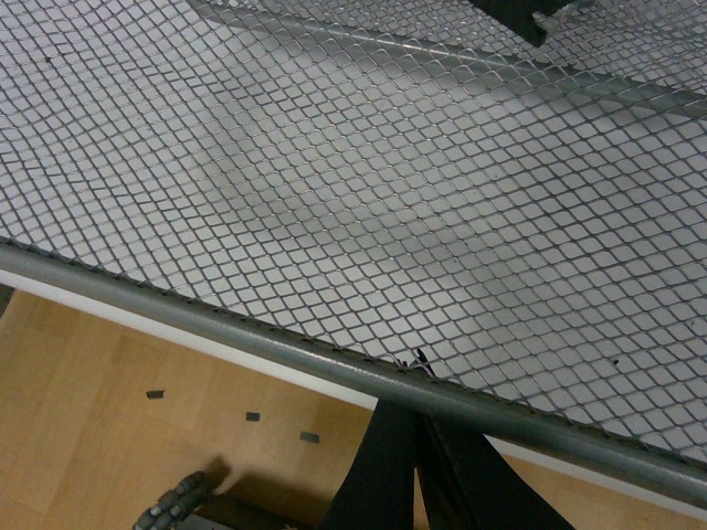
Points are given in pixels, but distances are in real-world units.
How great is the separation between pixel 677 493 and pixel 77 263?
0.371ft

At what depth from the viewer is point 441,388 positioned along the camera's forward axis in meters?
0.078

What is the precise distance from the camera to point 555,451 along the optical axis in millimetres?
75

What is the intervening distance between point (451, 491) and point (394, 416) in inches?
0.57

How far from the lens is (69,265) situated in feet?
0.271

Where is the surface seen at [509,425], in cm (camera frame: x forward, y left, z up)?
(7.6, -2.7, -2.7)

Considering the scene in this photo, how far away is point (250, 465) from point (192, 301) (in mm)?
871

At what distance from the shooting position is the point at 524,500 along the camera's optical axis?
61 millimetres

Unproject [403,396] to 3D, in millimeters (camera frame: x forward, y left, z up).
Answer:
(78, -9, -22)

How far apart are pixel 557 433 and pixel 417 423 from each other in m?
0.024

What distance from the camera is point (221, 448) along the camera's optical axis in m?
0.861

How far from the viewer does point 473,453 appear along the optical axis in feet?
0.227

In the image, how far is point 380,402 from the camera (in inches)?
3.02

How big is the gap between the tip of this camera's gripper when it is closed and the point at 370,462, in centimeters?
3.3

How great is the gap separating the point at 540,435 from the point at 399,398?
25 mm

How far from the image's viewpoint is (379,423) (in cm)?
7.4

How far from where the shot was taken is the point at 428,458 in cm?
7.6

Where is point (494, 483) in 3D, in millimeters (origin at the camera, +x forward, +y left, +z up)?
(64, -21, -31)

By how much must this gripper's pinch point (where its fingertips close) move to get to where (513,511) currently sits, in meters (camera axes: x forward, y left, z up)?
(-0.041, -0.014, -0.010)
